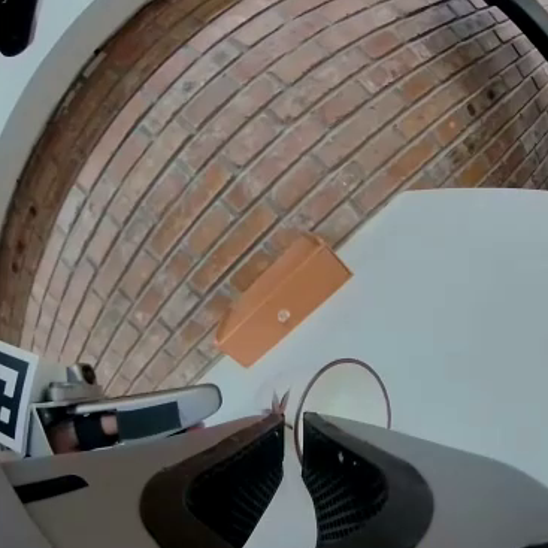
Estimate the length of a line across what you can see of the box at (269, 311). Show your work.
Physical size ≈ 23.6 cm
Endpoints: (228, 354), (330, 251)
Apparent size = √((330 - 228)² + (354 - 251)²) = 145 px
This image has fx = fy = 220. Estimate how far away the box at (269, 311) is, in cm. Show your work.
Distance from the camera = focal length × physical size / apparent size = 220 × 23.6 / 145 = 35.8 cm
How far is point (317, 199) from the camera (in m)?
0.42
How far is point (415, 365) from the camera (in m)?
0.17
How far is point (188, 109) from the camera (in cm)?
33.1
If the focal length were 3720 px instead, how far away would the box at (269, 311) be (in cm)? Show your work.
Distance from the camera = focal length × physical size / apparent size = 3720 × 23.6 / 145 = 605.5 cm
